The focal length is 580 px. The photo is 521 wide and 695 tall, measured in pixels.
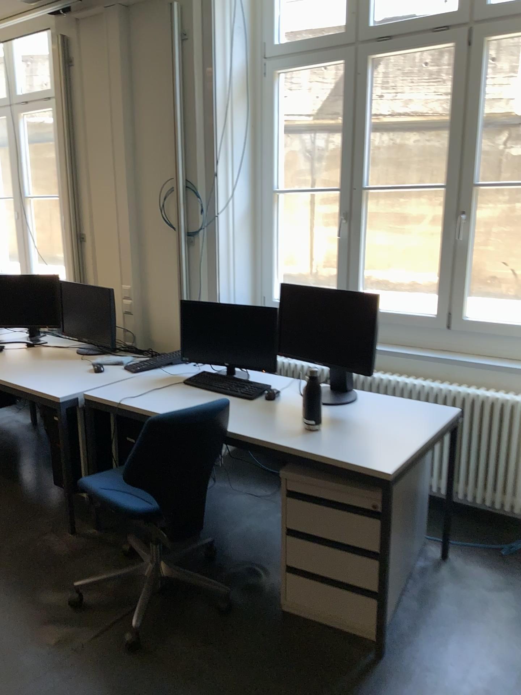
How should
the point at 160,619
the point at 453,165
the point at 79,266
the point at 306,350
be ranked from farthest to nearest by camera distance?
the point at 79,266, the point at 453,165, the point at 306,350, the point at 160,619

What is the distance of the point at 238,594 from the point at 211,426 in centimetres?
81

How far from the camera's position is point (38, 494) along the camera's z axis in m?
3.31

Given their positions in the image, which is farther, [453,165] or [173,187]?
[173,187]

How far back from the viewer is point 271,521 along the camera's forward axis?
2.99 metres

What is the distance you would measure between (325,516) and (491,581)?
0.93 m

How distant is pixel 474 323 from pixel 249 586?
5.85 ft

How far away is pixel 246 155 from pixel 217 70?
0.53 m

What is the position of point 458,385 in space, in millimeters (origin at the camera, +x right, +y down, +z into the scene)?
(1077, 247, 3125)

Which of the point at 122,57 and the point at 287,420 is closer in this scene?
the point at 287,420

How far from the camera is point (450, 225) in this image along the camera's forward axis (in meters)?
3.08

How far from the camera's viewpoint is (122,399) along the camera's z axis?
2.62 meters

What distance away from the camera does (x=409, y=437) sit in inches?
90.2

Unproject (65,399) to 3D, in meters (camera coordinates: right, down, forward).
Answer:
(-0.95, 0.29, 2.84)

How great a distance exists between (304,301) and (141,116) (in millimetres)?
1678

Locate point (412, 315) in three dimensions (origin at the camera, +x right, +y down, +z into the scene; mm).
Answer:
(879, -143, 3320)

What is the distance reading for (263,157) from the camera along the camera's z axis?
376 centimetres

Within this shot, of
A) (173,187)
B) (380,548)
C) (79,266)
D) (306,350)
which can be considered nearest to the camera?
(380,548)

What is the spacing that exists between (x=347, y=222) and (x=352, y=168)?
31 centimetres

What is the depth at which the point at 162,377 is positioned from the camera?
3.03m

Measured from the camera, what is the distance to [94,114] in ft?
12.1

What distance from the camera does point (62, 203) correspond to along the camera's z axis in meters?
3.98

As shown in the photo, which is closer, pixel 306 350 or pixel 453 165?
pixel 306 350
